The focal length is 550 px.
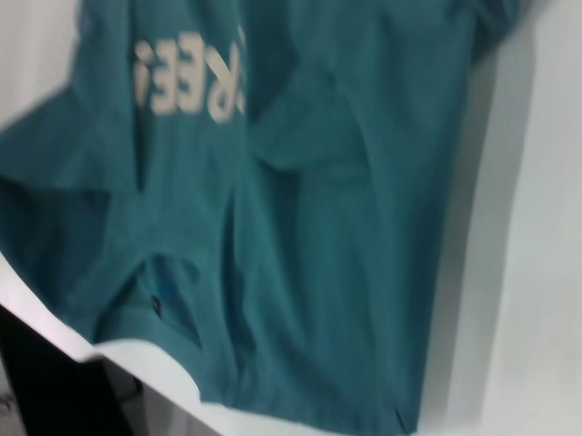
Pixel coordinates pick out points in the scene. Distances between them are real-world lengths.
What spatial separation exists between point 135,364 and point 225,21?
0.28m

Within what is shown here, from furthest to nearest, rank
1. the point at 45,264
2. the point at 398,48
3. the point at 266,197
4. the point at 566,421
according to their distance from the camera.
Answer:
the point at 45,264
the point at 266,197
the point at 398,48
the point at 566,421

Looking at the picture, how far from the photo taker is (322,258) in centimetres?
30.9

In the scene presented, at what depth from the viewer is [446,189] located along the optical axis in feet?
0.83

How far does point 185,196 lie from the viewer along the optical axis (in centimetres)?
40.8

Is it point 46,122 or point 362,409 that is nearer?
point 362,409

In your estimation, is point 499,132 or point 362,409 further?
point 362,409

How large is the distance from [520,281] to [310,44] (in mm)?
172

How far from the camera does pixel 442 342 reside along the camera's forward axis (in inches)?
10.89

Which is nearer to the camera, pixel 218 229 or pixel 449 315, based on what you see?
pixel 449 315

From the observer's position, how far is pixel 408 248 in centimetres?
26.5

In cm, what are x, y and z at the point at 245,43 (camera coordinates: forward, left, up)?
(33.8, 3.1, 10.9)

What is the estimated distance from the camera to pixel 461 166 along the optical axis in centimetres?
26.0

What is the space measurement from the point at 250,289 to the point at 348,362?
8.2cm

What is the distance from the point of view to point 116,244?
0.48 metres

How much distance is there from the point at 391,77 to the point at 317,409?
185 millimetres

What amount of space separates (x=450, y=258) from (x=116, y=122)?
0.32 metres

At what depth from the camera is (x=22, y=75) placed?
0.67 m

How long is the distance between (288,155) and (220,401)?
17.1 cm

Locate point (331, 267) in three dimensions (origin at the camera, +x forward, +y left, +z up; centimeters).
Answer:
(30.5, -1.9, -2.6)

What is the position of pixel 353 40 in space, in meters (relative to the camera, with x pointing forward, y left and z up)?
(0.294, -0.030, 0.096)

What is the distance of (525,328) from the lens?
24.7 centimetres

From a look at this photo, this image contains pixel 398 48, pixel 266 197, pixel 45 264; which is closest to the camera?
pixel 398 48
